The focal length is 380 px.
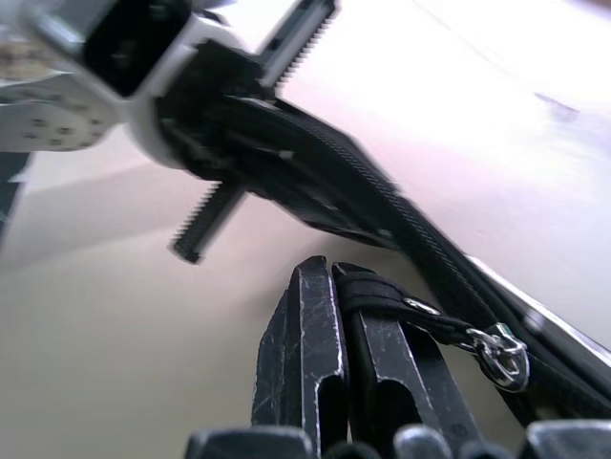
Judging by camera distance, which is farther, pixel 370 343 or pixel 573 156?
pixel 573 156

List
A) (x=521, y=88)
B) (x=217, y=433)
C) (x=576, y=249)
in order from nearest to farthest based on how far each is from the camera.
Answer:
1. (x=217, y=433)
2. (x=576, y=249)
3. (x=521, y=88)

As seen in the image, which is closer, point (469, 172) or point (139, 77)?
point (139, 77)

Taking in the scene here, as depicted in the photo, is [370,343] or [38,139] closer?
[370,343]

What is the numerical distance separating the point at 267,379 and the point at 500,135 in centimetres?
23.8

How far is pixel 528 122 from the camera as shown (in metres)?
0.244

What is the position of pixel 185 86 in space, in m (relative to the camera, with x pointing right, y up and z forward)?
(-0.040, 0.049, 0.129)

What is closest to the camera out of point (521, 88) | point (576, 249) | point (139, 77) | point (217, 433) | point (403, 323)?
point (217, 433)

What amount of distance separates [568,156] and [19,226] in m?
0.357

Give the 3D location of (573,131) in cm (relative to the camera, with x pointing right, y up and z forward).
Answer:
(17.0, 6.1, 23.3)

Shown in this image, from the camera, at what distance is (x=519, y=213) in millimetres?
201

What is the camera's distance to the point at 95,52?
4.62 inches

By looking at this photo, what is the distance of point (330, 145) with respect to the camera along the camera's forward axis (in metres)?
0.116

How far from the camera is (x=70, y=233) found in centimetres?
24.9

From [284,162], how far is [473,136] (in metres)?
0.165

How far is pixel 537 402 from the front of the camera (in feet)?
0.226

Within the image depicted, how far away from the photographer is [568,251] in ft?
0.604

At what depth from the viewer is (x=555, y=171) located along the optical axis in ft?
0.708

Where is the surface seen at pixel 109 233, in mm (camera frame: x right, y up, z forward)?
(-124, -3, 243)

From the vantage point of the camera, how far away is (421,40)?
0.333 m

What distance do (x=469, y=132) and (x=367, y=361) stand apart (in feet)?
0.741

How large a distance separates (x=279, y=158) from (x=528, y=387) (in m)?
0.098

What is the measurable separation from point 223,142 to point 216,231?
3.9 centimetres
